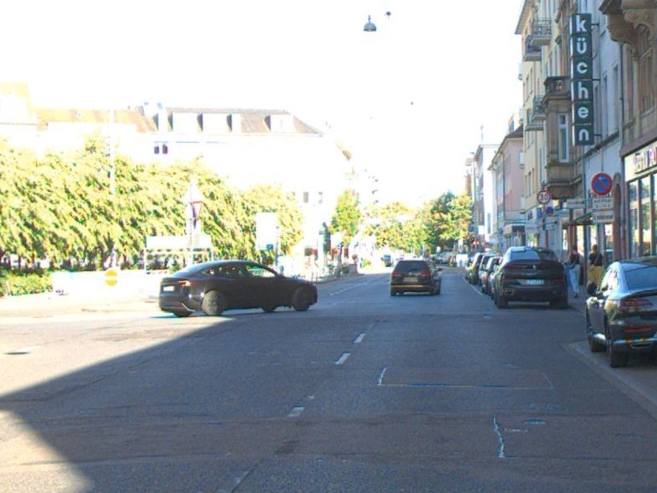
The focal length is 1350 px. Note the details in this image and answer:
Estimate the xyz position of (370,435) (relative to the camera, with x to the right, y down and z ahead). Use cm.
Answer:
(37, 155, 1162)

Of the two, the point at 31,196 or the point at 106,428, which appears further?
the point at 31,196

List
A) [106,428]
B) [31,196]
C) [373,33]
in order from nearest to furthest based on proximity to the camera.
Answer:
[106,428]
[373,33]
[31,196]

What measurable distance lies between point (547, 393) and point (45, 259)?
196 feet

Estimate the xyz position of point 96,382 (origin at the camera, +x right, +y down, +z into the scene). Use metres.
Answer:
(-3.10, 1.74, 18.51)

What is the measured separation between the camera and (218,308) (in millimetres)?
36556

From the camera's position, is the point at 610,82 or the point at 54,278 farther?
the point at 54,278

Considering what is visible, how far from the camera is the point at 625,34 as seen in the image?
40.9m

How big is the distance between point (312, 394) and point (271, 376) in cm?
273

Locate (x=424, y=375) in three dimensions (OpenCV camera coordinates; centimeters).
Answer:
(124, 158, 1730)

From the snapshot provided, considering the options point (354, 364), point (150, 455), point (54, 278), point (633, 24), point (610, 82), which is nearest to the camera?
point (150, 455)

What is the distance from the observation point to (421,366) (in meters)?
18.7

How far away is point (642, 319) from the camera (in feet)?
57.7

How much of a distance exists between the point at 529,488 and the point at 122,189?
70847mm

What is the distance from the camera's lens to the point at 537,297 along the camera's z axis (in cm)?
3725

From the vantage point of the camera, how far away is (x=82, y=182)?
75138mm

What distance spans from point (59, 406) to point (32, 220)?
5320 cm

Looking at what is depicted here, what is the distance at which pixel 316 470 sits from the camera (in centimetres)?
973

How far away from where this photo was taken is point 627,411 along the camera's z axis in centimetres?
1357

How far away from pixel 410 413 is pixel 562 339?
38.5 feet

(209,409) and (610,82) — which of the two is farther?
(610,82)

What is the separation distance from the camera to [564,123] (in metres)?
61.3

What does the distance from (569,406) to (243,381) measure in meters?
4.73
